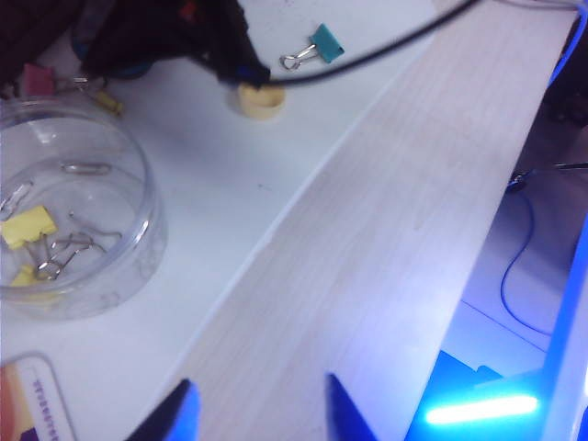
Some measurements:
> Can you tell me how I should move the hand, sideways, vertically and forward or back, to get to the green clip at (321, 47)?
2.1 cm to the right, 4.1 cm up and 28.3 cm forward
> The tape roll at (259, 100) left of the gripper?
Yes
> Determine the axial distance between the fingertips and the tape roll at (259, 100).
23.8 cm
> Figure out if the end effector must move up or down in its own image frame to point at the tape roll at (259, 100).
Up
